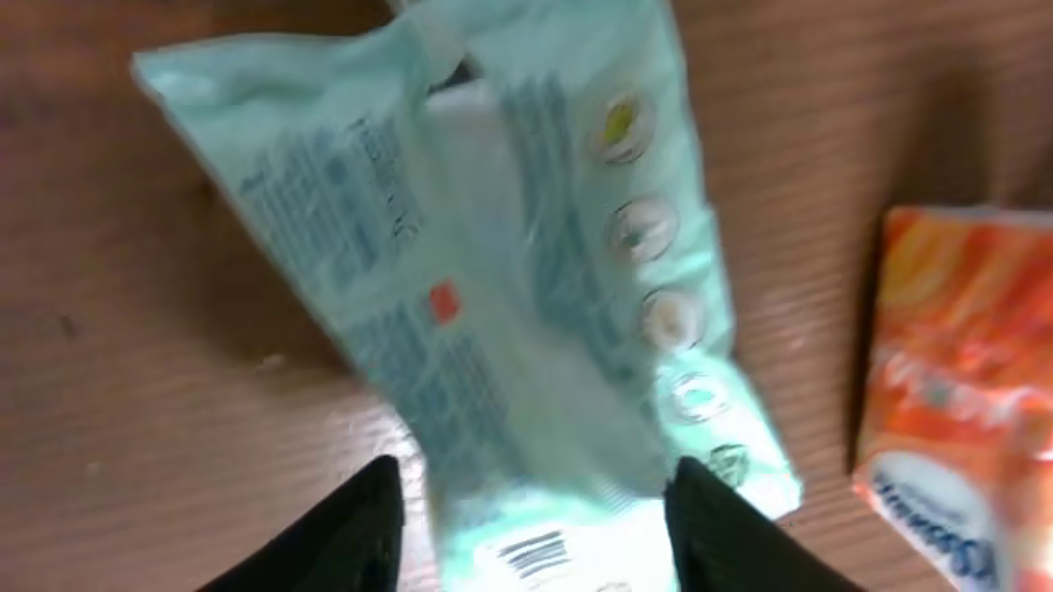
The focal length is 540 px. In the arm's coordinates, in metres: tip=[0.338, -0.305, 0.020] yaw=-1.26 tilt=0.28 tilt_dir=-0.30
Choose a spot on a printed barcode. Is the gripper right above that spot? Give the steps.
Printed barcode: at (535, 556)
Spot straight below the gripper: (524, 485)
Error right in the picture: about 0.002 m
Error up in the picture: about -0.014 m
Picture right, in the arm's axes = (cos(yaw), sin(yaw)) = (cos(-1.26), sin(-1.26)) = (0.306, -0.952)
Picture up, in the arm's axes = (-sin(yaw), cos(yaw)) = (0.952, 0.306)
Move = error right * picture right + error up * picture up = 0.002 * (0.306, -0.952) + (-0.014) * (0.952, 0.306) = (-0.013, -0.006) m
New position = tip + move = (0.338, -0.305) + (-0.013, -0.006) = (0.325, -0.311) m
Length of the move = sqrt((-0.013)^2 + (-0.006)^2) = 0.014 m
Lined up (within 0.02 m)? 0.014 < 0.02, so yes
